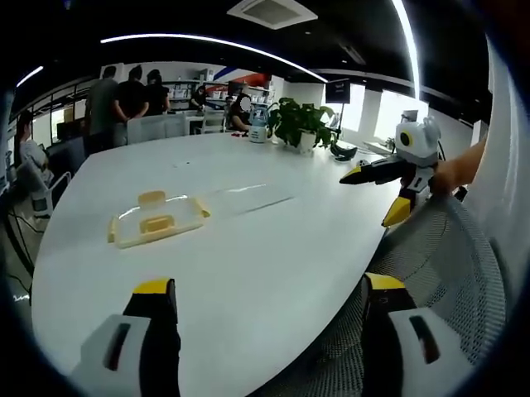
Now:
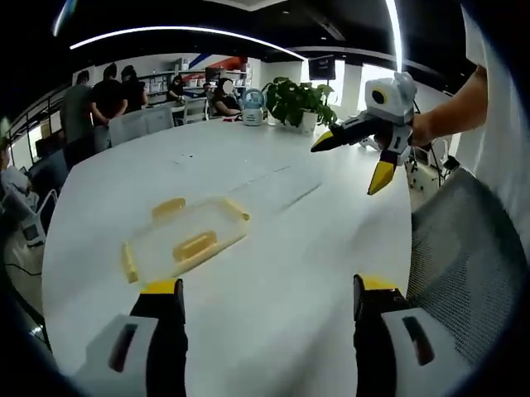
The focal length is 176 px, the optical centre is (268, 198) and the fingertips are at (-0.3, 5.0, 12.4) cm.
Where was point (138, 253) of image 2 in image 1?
[120, 224]
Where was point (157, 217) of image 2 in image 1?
[141, 202]
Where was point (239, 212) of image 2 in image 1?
[200, 209]
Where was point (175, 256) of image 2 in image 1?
[141, 228]
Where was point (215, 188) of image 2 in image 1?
[195, 190]
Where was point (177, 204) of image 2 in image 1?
[158, 196]
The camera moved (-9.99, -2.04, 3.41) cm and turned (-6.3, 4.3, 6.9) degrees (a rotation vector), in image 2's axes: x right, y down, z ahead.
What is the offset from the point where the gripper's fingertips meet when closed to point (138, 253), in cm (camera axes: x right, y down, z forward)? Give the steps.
In image 1: (120, 224)
Lens distortion: too large to triangulate
Estimated depth ≈ 19.2 cm
Right of the camera ≈ -18.7 cm
Down from the camera ≈ 7.9 cm
From the fingertips = (right, down, depth) − fingertips = (-18.7, 7.9, 19.2) − (-0.3, 5.0, 12.4) = (-18.4, 2.9, 6.8) cm
Between the fingers? no
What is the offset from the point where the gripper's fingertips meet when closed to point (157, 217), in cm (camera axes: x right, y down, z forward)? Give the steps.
In image 1: (141, 202)
Lens distortion: too large to triangulate
Estimated depth ≈ 23.3 cm
Right of the camera ≈ -17.3 cm
Down from the camera ≈ 3.0 cm
From the fingertips = (right, down, depth) − fingertips = (-17.3, 3.0, 23.3) − (-0.3, 5.0, 12.4) = (-17.0, -2.0, 10.9) cm
Between the fingers? no
